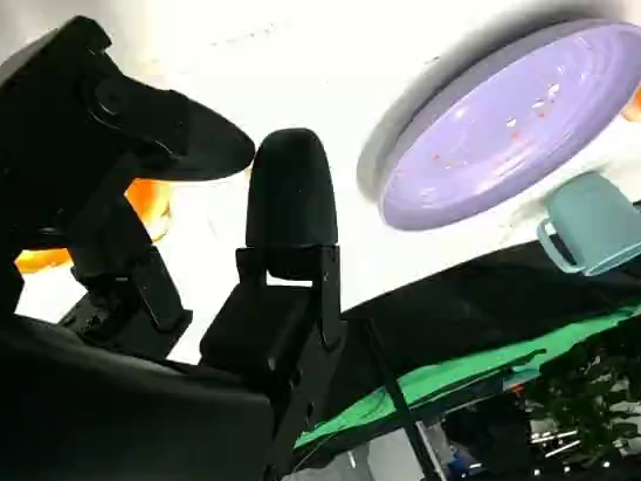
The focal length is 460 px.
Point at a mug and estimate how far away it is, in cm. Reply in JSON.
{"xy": [598, 222], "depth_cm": 47.2}
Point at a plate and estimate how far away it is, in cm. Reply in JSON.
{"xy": [516, 123], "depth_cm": 35.4}
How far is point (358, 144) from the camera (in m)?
0.303
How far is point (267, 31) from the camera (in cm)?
21.4
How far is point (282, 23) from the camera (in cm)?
21.3
